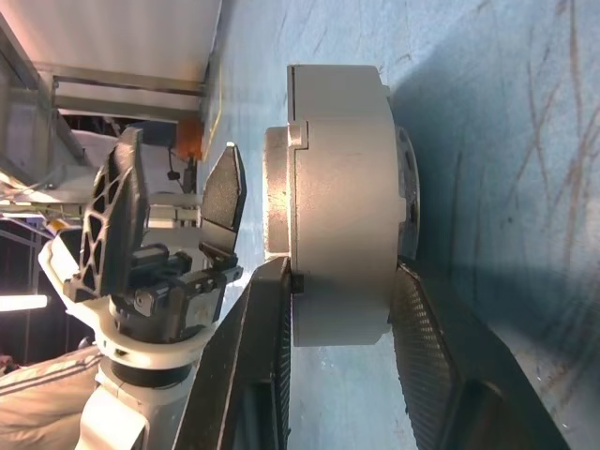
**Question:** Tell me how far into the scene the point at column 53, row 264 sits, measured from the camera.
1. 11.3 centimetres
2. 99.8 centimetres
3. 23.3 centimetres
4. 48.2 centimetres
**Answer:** 3

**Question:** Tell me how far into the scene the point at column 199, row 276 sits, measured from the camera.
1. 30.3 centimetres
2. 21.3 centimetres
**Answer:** 2

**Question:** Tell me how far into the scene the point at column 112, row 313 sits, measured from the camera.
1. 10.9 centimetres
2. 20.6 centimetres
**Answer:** 2

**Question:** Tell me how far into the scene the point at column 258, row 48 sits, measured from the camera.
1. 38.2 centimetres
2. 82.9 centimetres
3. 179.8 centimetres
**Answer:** 1

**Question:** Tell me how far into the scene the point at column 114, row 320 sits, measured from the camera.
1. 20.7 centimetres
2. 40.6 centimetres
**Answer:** 1

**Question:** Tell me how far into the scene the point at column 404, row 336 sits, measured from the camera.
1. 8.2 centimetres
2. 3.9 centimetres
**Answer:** 1

